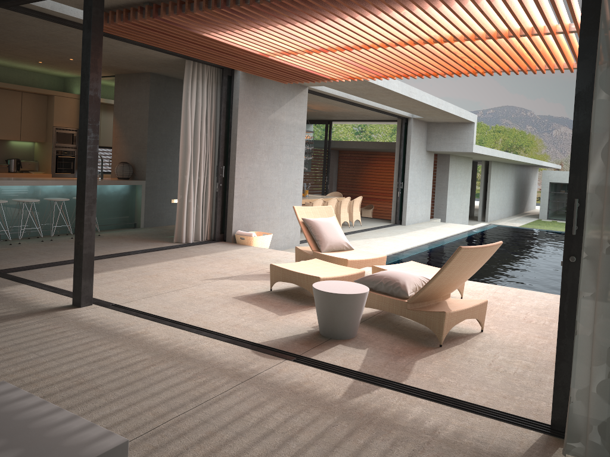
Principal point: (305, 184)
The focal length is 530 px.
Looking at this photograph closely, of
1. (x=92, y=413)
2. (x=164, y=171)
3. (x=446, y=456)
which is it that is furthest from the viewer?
(x=164, y=171)

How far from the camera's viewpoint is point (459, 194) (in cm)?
2088

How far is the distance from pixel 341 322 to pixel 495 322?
1.72 meters

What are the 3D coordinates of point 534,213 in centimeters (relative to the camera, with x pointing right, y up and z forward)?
(1487, -188, 3417)

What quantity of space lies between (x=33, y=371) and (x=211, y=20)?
11.7ft

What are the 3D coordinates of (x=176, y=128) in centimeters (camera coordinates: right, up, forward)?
(-259, 113, 1057)

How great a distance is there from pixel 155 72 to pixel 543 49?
22.2ft

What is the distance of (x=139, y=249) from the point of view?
25.2 ft

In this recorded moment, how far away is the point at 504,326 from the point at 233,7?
3.85 meters

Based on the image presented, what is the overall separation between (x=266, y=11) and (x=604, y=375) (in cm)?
386

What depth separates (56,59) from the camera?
29.9 feet

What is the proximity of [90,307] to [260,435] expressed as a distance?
263 cm

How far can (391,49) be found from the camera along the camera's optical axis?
621 centimetres

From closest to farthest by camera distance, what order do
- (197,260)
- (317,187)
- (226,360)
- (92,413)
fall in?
1. (92,413)
2. (226,360)
3. (197,260)
4. (317,187)

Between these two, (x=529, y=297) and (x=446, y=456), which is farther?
(x=529, y=297)

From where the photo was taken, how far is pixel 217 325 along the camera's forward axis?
4.45 metres

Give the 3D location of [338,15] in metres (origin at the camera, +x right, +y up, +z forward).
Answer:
(0.30, 1.55, 4.83)

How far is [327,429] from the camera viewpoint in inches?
108

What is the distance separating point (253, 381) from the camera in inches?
130

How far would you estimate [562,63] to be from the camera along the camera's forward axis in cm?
664

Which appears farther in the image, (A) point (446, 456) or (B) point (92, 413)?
(B) point (92, 413)

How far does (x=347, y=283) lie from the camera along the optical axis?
4527 mm
